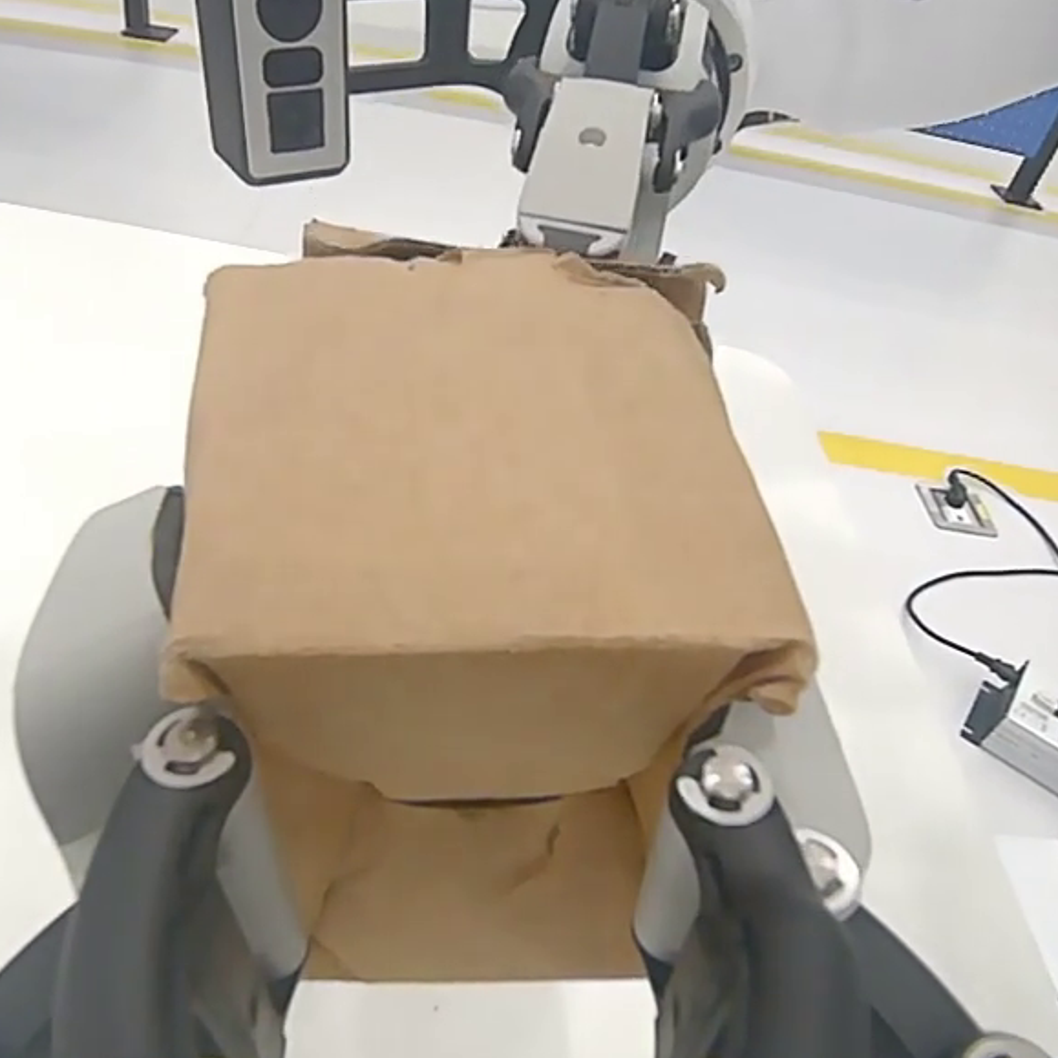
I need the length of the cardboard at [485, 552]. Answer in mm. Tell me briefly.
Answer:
In real life, the cardboard at [485, 552] is about 110 millimeters long.
